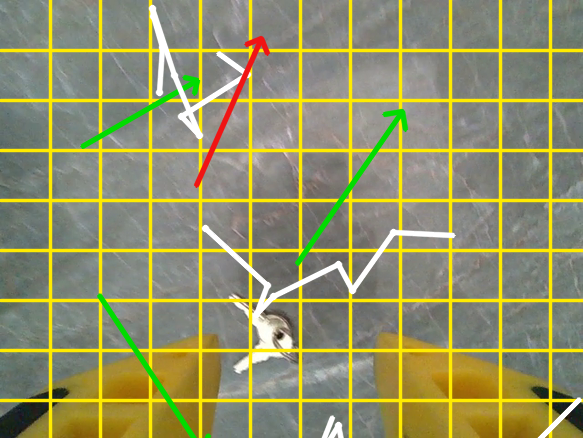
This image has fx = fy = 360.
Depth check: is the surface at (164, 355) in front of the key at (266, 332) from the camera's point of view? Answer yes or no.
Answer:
Yes.
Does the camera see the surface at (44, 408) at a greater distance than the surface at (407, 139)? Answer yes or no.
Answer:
No.
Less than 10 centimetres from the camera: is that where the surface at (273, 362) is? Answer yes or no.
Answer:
No.
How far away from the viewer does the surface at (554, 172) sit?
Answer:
14.3 centimetres.
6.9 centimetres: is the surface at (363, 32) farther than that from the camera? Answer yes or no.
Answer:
Yes.
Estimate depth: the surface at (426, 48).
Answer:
14.0 centimetres.
